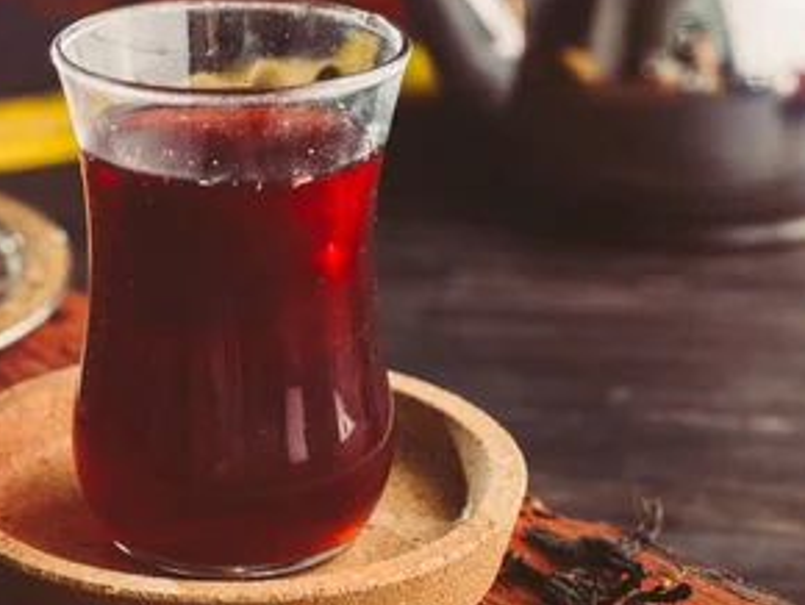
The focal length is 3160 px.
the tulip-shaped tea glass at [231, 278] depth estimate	526mm.
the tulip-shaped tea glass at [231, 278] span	96mm.
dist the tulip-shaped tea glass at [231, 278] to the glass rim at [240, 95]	35mm.
